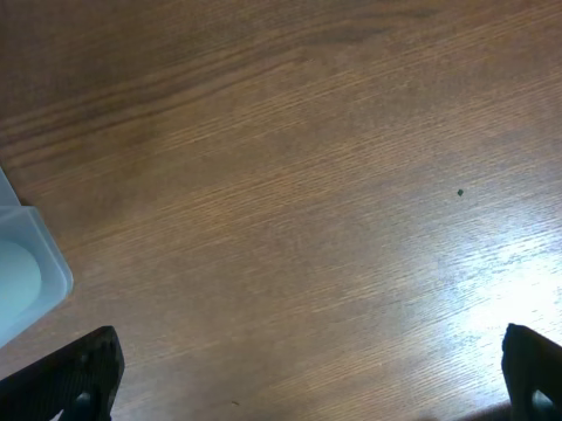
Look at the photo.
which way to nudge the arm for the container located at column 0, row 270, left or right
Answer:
Left.
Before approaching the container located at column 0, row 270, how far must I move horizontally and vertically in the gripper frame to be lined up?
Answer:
It's 0.217 m to the left and 0.080 m down in the gripper's frame.
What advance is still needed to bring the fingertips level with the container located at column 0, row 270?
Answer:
0.153 m ahead.
